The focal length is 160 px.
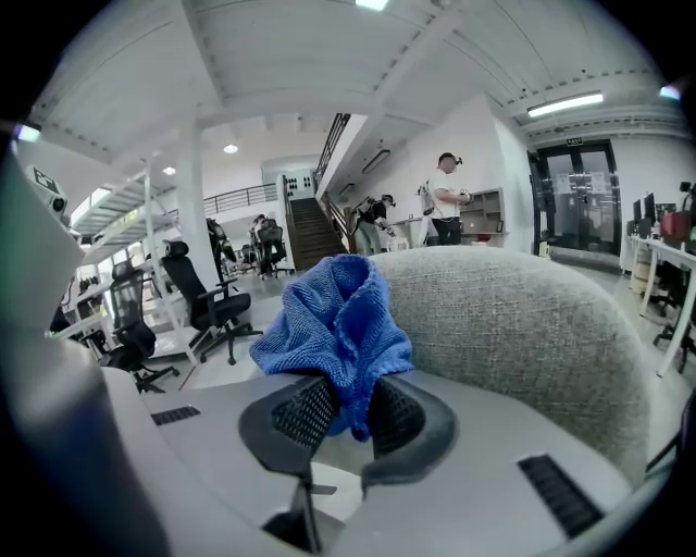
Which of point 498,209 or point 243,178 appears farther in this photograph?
point 243,178

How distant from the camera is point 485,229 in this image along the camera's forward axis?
1.977 metres

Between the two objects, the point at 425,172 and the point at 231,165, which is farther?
the point at 231,165

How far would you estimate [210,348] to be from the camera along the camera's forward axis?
1266mm

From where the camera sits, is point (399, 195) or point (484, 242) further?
point (399, 195)

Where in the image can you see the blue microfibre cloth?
[337,317]

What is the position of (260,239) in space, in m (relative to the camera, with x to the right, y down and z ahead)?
(-1.883, -0.842, 3.074)

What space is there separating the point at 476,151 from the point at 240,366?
3.918m

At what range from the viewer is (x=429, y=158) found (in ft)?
8.552

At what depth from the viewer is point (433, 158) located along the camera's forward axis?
2.513 metres

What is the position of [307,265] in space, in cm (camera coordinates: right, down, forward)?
(-114.8, -38.0, 409.9)

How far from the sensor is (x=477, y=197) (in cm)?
194.2

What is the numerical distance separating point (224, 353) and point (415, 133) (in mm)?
4806

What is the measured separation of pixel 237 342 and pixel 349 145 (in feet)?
12.344

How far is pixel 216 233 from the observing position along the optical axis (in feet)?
5.758

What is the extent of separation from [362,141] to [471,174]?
81.18 inches

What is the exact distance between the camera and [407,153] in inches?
121.21

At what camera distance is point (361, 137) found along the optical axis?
247.9 cm
